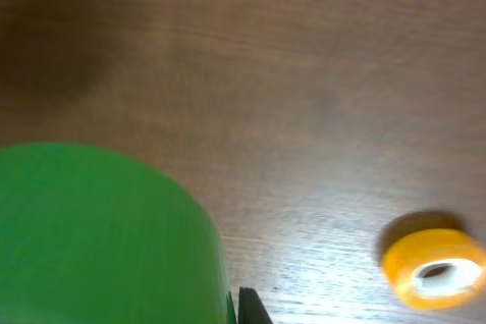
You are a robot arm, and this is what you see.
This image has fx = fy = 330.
Query: When shrinking the frame from the left edge only, which survives the crop longest, the yellow tape roll near <440, 269> or the green tape roll near <61, 250>?
Result: the yellow tape roll
Query: Assuming x increases rightward, does the green tape roll near <61, 250> have a larger x-coordinate than the image's centre pixel?
Result: no
Query: Does the green tape roll near <61, 250> miss out on being the more distant of it and the yellow tape roll near <440, 269> from the lens?
Result: yes
